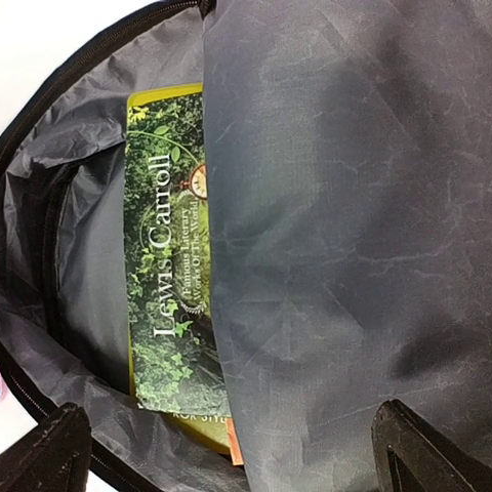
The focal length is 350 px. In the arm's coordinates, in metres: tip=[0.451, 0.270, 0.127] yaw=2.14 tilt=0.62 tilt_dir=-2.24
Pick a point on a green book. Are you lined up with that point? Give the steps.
Green book: pixel (171, 297)
Spot straight below the gripper: (258, 395)
Error right in the picture ≈ -0.043 m
Error up in the picture ≈ 0.036 m
Picture right, in the arm's axes = (cos(yaw), sin(yaw)) = (cos(2.14), sin(2.14)) = (-0.539, 0.842)
Picture up, in the arm's axes = (-sin(yaw), cos(yaw)) = (-0.842, -0.539)
Move = error right * picture right + error up * picture up = -0.043 * (-0.539, 0.842) + 0.036 * (-0.842, -0.539) = (-0.007, -0.056) m
New position = tip + move = (0.451, 0.270) + (-0.007, -0.056) = (0.444, 0.214) m
Distance to move = sqrt((-0.007)^2 + (-0.056)^2) = 0.056 m
Lined up (within 0.02 m)? 0.056 >= 0.02, so no
